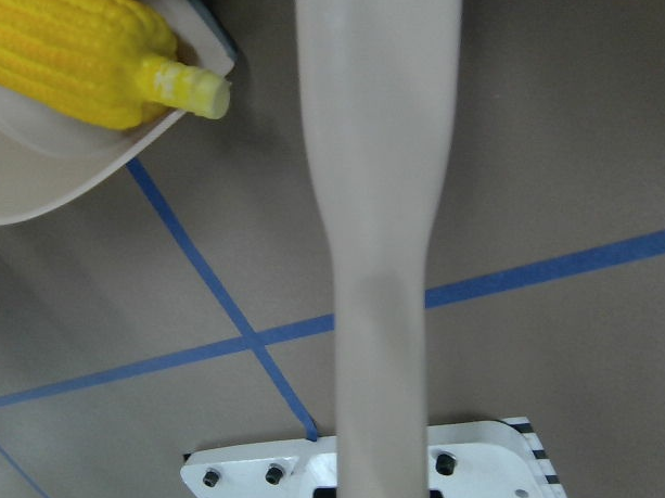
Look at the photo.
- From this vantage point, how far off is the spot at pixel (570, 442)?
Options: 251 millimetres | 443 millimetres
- 251 millimetres
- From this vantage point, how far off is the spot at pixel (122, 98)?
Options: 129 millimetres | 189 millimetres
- 189 millimetres
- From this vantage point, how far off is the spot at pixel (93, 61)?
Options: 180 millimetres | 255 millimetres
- 180 millimetres
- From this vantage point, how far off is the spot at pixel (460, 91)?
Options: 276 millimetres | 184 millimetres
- 184 millimetres
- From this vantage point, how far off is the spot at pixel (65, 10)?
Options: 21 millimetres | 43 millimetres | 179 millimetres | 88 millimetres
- 179 millimetres
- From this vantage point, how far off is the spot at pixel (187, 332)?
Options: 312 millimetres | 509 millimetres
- 312 millimetres
